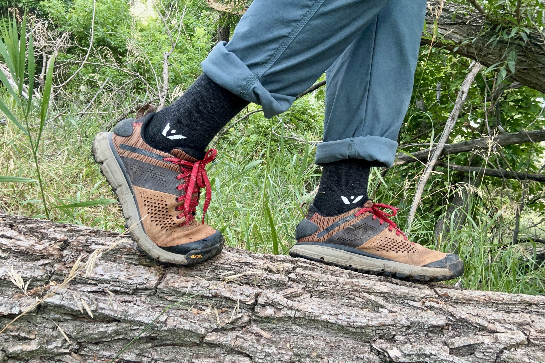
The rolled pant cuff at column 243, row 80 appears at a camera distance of 68.8 cm.
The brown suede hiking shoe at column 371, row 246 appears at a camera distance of 89.0 cm.
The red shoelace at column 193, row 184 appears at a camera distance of 79.4 cm.
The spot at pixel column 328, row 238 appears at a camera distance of 90.7 cm.
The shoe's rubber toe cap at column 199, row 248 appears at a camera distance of 77.0 cm.
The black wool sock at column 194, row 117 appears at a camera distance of 74.9 cm.
